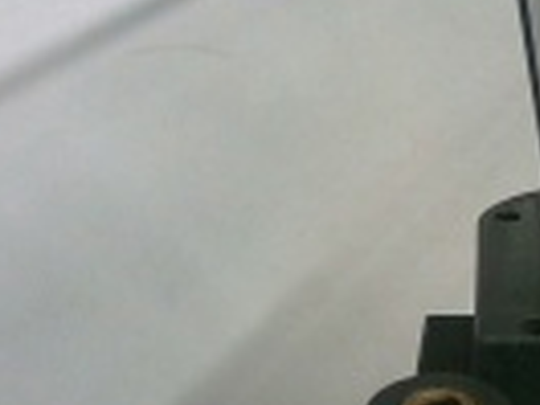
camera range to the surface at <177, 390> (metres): 0.157
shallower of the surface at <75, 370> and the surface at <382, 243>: surface at <75, 370>
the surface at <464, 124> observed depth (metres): 0.205
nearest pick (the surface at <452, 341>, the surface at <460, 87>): surface at <452, 341>
